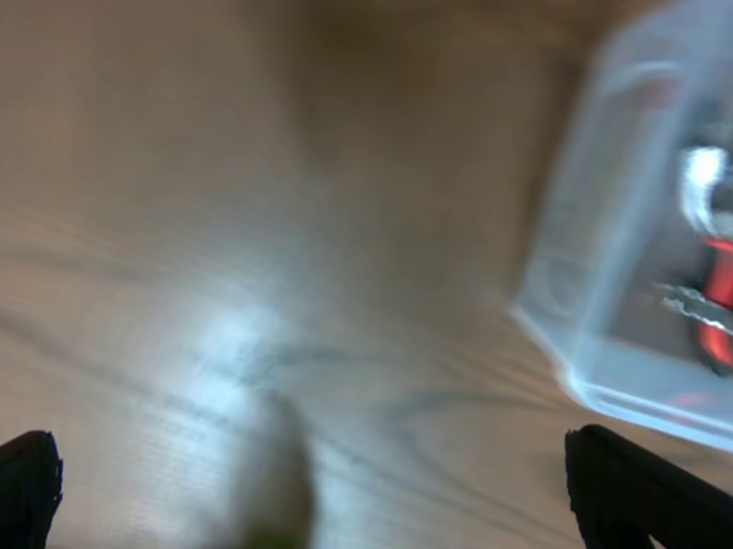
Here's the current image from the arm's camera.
<question>depth of the spot at (442, 173)
Answer in m. Roughly is fine.</question>
<answer>roughly 0.28 meters</answer>
<question>So how far is the spot at (420, 255) from the spot at (110, 162) (m)? Roughly is fine.</question>
<answer>roughly 0.18 meters</answer>
<question>Could you work out the distance between the spot at (217, 464) and the spot at (545, 208) (m)? Roughly is fine.</question>
<answer>roughly 0.25 meters</answer>
<question>Report the point-to-point distance between the spot at (257, 295) and the spot at (110, 61). Answer in m. Roughly is fine.</question>
<answer>roughly 0.15 meters</answer>
<question>Depth estimate for the spot at (257, 295), please. Answer in m. Roughly is fine.</question>
<answer>roughly 0.28 meters</answer>
